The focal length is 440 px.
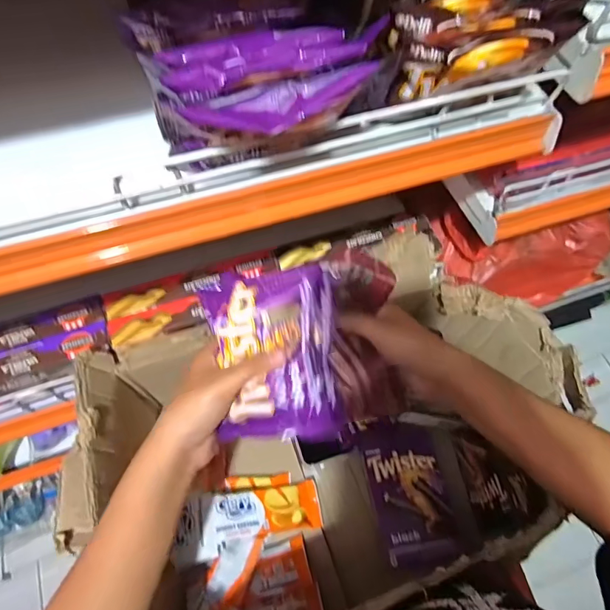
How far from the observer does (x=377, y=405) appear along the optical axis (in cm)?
39.1

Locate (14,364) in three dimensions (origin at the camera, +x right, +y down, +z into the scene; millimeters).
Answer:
(-318, 65, 479)

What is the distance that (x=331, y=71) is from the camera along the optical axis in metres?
0.277

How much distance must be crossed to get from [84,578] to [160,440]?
0.105 metres

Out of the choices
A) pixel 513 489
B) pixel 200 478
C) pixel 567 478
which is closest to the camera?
pixel 567 478

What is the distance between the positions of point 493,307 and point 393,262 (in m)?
0.133

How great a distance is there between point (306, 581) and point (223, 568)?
9.2 cm

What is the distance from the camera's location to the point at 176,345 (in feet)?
1.484

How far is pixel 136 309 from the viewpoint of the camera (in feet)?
1.714

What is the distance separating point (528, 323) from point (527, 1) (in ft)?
1.017

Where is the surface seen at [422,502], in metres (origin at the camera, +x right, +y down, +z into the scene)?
(0.137, 0.229, 0.508)

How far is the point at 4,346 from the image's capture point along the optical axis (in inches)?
19.25

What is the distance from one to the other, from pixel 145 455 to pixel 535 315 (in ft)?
1.385

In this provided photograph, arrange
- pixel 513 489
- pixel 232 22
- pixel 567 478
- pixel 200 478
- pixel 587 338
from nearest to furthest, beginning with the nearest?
pixel 232 22 < pixel 567 478 < pixel 513 489 < pixel 200 478 < pixel 587 338

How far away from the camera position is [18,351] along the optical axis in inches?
19.18

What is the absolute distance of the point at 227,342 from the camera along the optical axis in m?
0.351

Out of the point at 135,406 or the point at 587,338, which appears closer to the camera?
the point at 135,406

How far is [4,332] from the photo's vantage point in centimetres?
49.9

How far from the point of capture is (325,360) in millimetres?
365

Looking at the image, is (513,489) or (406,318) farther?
(513,489)

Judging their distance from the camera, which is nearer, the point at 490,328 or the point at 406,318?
the point at 406,318

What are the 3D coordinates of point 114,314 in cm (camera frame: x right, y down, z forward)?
(-22.4, 1.2, 51.4)

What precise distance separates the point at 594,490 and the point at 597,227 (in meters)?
0.453
